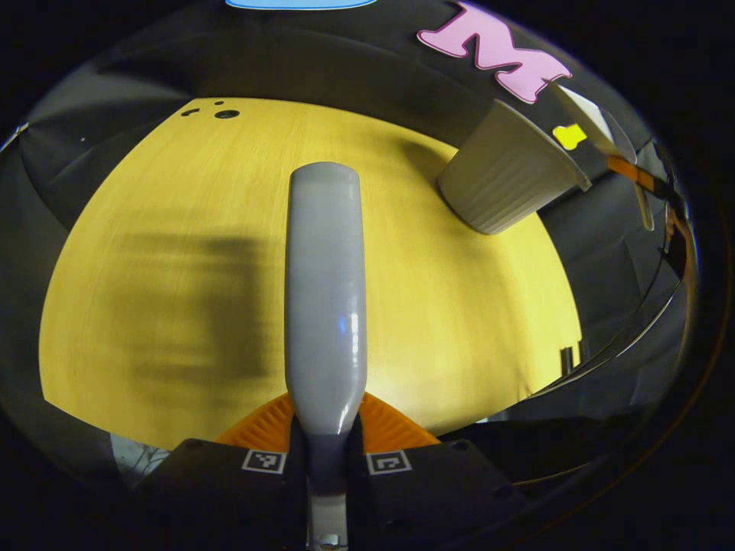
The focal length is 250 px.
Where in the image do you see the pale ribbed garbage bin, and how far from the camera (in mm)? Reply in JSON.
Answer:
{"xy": [504, 180], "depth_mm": 327}

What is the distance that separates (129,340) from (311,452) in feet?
0.79

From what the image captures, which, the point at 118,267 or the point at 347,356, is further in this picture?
the point at 118,267

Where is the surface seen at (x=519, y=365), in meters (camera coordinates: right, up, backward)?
(0.289, -0.182, -0.362)

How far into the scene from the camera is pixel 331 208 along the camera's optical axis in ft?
0.40

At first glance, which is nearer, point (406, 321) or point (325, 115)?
point (406, 321)

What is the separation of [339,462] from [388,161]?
1.722 ft

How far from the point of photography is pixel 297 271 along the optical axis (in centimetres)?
11.0

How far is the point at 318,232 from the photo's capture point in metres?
0.12

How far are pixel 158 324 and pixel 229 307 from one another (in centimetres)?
8.7

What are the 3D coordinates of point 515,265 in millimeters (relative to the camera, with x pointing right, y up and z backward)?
(333, 25, -475)

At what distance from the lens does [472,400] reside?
0.29m

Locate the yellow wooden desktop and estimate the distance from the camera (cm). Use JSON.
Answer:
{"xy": [169, 229], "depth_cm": 22.9}

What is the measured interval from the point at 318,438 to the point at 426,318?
25.4cm

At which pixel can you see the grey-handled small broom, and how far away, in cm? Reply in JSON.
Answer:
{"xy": [325, 291], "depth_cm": 10.9}

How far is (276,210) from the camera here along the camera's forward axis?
0.985ft

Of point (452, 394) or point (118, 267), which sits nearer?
point (118, 267)

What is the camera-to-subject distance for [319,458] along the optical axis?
83 mm

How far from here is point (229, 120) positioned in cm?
35.7

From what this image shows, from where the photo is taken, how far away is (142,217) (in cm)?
21.6
